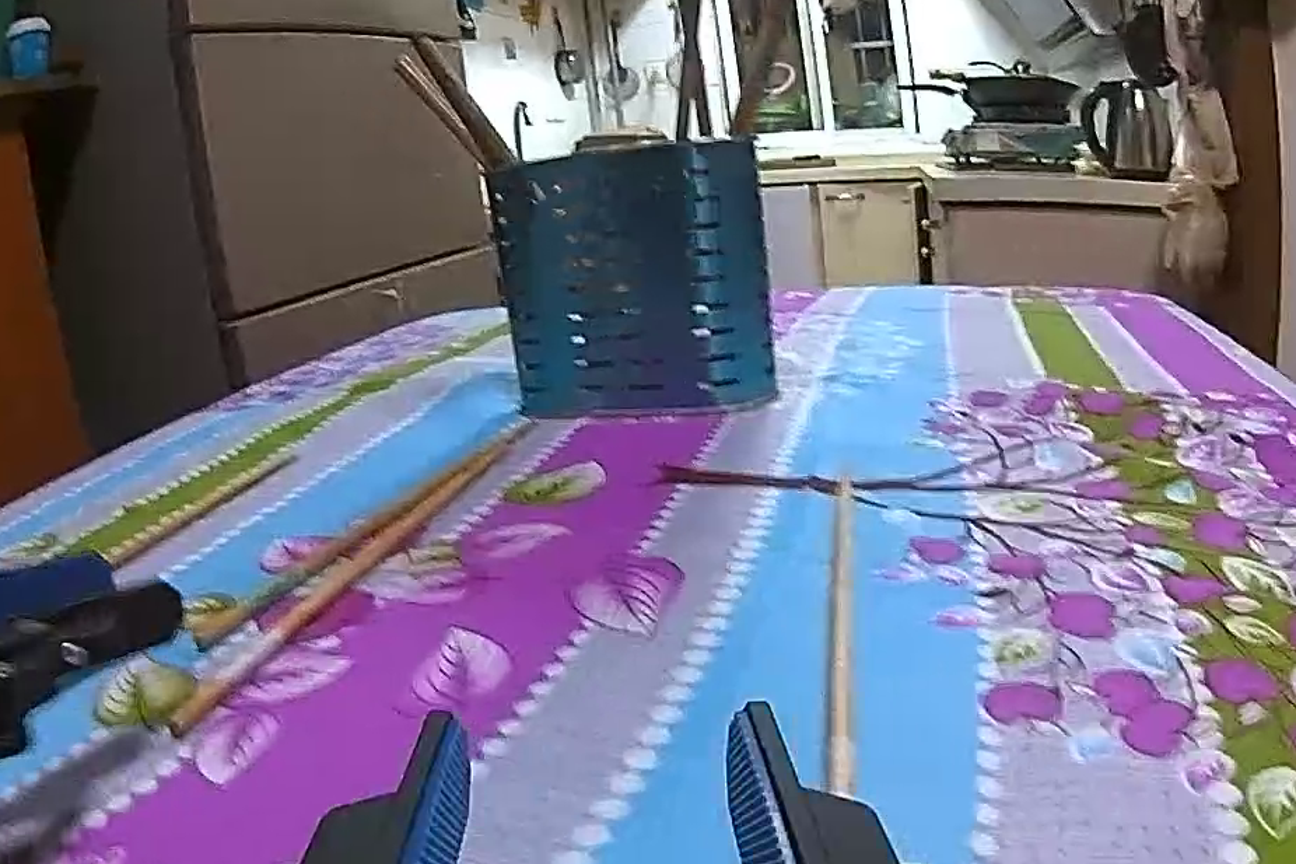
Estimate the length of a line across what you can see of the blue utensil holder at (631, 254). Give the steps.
Physical span ≈ 13.9 cm
Opposite edges: (504, 294), (766, 268)
Span in the image = √((766 − 504)² + (294 − 268)²) = 263 px
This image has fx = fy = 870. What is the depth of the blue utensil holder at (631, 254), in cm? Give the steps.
Depth = focal length × physical span / span in the image = 870 × 13.9 / 263 = 46.0 cm
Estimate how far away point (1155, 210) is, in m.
1.262
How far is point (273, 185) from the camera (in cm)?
92.4
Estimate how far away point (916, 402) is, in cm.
40.5
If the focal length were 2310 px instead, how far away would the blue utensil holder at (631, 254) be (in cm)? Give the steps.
Depth = focal length × physical span / span in the image = 2310 × 13.9 / 263 = 122.1 cm
